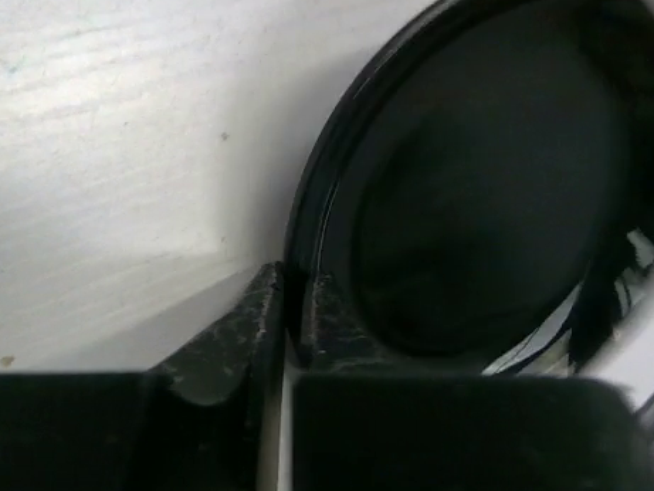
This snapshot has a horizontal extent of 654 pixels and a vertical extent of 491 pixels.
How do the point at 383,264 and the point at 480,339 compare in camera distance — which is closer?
the point at 383,264

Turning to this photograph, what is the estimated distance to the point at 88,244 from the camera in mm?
124

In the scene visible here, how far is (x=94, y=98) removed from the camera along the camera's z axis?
12.2 centimetres

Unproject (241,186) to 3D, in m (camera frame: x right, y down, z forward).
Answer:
(-0.022, -0.015, 0.145)

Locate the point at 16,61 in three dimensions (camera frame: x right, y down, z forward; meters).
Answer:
(-0.065, -0.038, 0.113)

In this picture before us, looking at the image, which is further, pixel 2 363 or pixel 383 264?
pixel 383 264

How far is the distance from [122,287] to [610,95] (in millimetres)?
169

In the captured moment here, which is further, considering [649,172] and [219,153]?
[649,172]

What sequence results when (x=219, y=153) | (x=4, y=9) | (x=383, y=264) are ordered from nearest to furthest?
1. (x=4, y=9)
2. (x=219, y=153)
3. (x=383, y=264)

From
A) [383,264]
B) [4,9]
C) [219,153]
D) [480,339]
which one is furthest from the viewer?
[480,339]

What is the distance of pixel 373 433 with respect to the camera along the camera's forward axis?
0.03 m

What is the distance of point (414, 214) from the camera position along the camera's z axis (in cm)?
17.0

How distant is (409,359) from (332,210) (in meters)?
0.06

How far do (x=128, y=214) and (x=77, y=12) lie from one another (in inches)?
1.82

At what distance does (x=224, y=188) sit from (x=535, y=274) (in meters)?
0.12

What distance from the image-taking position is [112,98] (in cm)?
12.5

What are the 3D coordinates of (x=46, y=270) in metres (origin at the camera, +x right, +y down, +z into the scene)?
(-0.061, 0.005, 0.119)

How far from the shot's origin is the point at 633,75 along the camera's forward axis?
187mm

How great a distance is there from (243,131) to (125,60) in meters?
0.03

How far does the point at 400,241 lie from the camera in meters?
0.17

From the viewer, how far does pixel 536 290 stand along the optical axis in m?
0.20

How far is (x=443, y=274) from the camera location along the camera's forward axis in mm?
180

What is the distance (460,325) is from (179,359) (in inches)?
4.78
